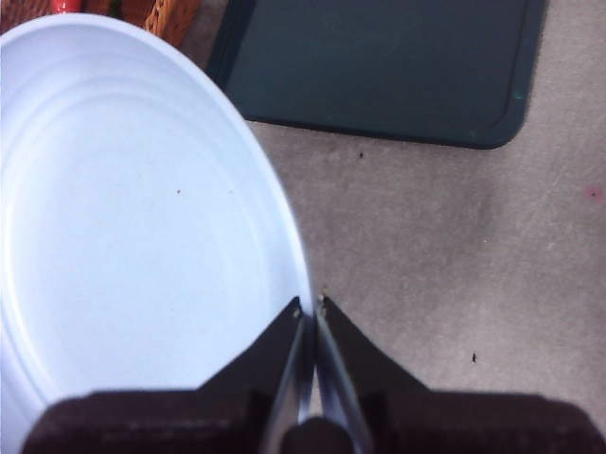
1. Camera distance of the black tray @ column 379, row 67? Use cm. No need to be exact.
35 centimetres.
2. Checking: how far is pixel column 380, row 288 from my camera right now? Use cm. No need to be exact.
31 centimetres.
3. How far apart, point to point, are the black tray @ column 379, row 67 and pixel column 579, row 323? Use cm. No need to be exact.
23 centimetres.
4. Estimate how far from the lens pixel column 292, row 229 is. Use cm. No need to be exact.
12 centimetres.
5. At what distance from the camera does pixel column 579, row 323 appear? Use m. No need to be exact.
0.27 metres.
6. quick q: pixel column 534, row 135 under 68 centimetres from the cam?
Yes.
